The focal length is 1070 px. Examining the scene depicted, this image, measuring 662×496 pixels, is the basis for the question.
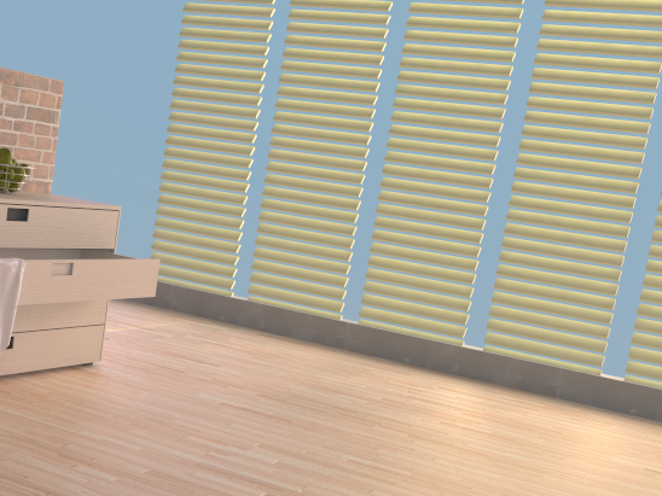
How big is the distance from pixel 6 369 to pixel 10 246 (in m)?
0.42

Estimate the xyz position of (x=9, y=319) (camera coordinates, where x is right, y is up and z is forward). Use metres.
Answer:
(-0.97, -0.21, 3.15)

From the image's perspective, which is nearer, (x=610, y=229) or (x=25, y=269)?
(x=25, y=269)

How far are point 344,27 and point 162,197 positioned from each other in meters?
1.35

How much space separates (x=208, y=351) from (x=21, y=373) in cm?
116

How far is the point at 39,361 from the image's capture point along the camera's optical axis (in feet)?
12.0

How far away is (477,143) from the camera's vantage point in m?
5.10

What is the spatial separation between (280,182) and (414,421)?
1.96 meters

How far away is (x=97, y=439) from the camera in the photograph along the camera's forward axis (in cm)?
297

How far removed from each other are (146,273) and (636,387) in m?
2.27

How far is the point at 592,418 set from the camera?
180 inches

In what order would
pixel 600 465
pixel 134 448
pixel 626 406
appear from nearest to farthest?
pixel 134 448 → pixel 600 465 → pixel 626 406

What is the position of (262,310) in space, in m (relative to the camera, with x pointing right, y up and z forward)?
(-0.35, -0.33, 5.54)

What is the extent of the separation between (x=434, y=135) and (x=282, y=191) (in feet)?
2.79

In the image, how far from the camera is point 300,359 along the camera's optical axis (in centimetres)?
487

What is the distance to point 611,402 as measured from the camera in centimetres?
482

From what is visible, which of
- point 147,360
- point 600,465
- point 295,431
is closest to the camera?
point 295,431

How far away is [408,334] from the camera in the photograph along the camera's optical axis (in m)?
5.23

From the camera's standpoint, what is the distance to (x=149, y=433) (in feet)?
10.3

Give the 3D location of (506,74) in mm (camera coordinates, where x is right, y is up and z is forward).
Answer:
(793, 788, 5050)

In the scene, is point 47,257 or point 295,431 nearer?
point 295,431

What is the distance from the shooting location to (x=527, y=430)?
4.10 m
